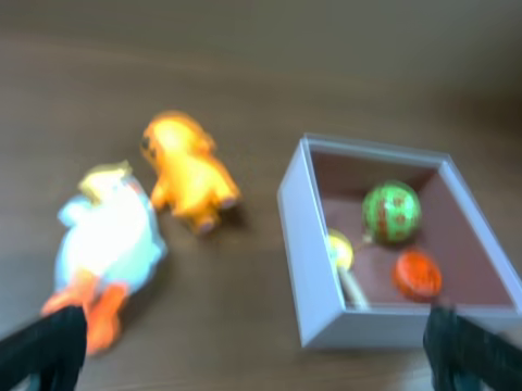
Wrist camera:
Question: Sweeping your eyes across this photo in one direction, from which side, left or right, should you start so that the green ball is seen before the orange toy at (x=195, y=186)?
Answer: right

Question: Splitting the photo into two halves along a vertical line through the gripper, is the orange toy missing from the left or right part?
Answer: right

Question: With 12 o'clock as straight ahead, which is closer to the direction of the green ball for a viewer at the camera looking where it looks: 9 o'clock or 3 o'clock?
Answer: 3 o'clock

